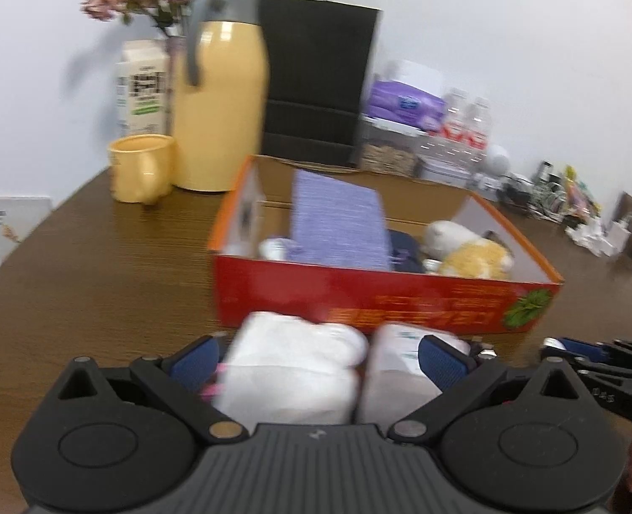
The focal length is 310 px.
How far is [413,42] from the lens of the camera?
1.731 ft

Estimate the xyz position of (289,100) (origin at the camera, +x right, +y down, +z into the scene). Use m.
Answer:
(-0.048, -0.275, 0.505)

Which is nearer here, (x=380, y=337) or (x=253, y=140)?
(x=380, y=337)

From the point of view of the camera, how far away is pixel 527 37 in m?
0.491

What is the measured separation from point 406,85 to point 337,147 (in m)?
0.176

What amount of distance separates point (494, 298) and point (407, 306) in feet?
0.279

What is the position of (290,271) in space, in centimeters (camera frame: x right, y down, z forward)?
(-1.7, 0.9, 20.6)

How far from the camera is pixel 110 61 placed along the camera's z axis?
0.496 metres

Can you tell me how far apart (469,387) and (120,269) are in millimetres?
312

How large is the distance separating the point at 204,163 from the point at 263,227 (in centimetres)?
13.9

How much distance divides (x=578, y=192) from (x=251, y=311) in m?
0.947

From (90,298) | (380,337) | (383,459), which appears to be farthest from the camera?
(90,298)

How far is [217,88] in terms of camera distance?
355 mm

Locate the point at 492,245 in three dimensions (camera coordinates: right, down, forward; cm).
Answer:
(19.5, -1.3, 30.8)

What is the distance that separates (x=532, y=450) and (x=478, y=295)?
215 mm

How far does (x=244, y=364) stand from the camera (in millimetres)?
182

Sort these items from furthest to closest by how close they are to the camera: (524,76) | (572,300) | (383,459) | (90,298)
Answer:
(524,76), (572,300), (90,298), (383,459)

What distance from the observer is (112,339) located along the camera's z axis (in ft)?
0.674

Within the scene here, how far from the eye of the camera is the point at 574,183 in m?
0.669

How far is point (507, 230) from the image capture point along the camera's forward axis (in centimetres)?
34.5

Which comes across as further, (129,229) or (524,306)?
(129,229)

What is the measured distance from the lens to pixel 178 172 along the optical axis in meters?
0.423

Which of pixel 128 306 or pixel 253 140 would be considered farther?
pixel 253 140
